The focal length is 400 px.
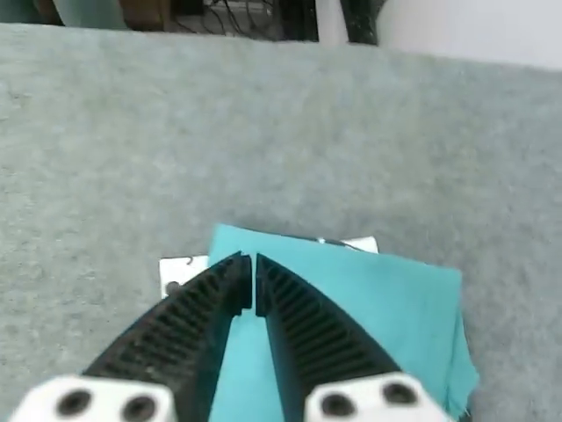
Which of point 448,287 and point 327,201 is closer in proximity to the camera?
point 448,287

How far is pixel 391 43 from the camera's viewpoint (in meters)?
0.949

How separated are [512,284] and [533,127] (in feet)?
0.475

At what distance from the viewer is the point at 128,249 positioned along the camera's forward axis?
11.68 inches

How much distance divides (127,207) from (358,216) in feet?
0.592

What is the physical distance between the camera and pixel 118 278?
0.952 feet

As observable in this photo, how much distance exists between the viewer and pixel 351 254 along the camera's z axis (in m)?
0.268

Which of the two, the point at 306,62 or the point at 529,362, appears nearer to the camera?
the point at 529,362

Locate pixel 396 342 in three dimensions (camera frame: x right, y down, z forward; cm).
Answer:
(7.5, 8.5, 25.1)

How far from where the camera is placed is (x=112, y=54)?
1.114ft

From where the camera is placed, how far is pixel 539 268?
0.322 metres

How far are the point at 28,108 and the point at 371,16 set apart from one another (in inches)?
37.04

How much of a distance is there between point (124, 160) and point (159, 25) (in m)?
0.921

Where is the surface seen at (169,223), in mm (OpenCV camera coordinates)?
(-82, 13, 305)

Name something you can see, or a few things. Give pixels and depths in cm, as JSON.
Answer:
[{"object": "teal shirt", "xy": [369, 308], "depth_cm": 25.8}, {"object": "white shirt", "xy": [180, 268], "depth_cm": 28.5}]

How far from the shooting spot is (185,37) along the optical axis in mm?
351

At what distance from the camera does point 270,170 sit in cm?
32.4

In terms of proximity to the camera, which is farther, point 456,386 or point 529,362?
point 529,362
